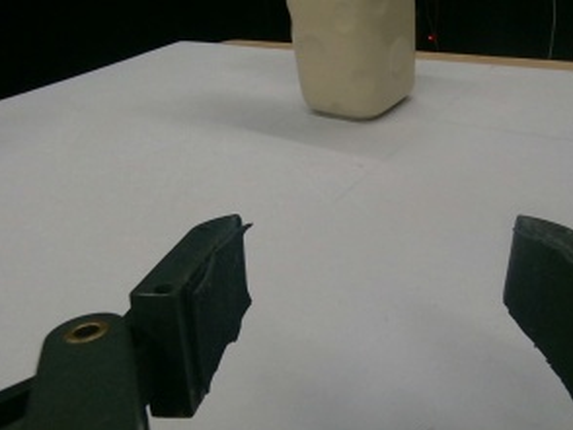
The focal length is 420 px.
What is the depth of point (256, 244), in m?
0.226
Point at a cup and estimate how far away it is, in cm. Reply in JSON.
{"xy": [353, 53], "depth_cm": 30.6}
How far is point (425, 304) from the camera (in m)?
0.181
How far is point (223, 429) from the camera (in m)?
0.144
